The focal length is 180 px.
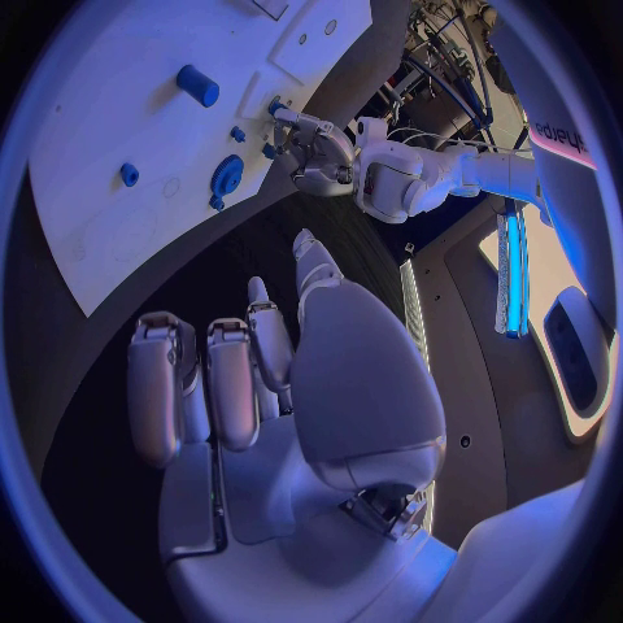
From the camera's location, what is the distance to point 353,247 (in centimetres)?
166.4

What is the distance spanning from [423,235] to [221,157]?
2986mm

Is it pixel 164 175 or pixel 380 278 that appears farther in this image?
pixel 380 278

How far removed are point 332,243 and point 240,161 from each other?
48.69 inches

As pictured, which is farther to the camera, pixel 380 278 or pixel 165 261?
pixel 380 278

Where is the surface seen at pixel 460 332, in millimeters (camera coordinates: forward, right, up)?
(1260, 1435, -158)

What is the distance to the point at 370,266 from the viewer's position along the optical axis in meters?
1.803

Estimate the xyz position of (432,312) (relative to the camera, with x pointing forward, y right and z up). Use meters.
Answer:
(1.656, 1.408, -0.003)

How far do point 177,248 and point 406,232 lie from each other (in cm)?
291.8

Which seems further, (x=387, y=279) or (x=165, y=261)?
(x=387, y=279)

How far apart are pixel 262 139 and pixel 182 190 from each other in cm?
13.7

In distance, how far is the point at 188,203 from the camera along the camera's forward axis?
0.198m

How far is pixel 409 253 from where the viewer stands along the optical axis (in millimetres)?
2465

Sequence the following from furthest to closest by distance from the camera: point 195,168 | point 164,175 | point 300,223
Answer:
1. point 300,223
2. point 195,168
3. point 164,175

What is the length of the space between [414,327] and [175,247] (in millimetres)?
2111

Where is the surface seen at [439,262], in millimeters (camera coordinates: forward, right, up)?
(1929, 1791, 530)

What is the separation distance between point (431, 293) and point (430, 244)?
0.936 meters

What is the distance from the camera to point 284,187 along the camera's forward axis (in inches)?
21.68

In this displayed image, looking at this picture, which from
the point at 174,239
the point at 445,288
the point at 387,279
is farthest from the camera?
the point at 387,279

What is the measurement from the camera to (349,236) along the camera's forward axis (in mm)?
1691

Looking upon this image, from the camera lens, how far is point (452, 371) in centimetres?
115.6

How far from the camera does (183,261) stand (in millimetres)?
301

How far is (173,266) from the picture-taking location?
10.86 inches
